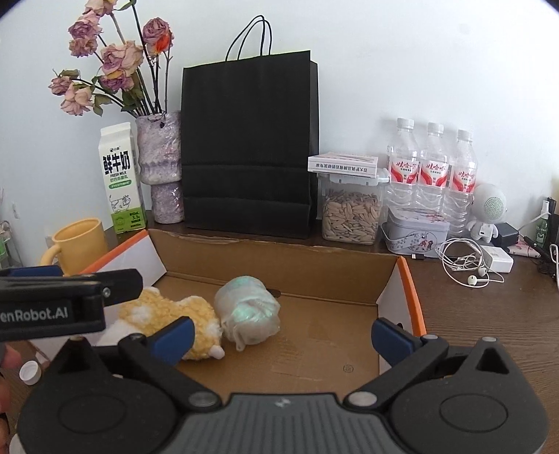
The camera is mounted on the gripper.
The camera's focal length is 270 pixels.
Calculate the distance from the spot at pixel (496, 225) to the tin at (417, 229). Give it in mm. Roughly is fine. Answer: approx. 257 mm
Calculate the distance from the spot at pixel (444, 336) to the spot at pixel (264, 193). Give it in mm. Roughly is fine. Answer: approx. 356 mm
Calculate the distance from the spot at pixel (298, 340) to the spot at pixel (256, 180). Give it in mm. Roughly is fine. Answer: approx. 296 mm
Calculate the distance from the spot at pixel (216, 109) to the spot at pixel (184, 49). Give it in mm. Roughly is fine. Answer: approx. 243 mm
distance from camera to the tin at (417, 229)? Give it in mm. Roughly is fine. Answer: approx. 400 mm
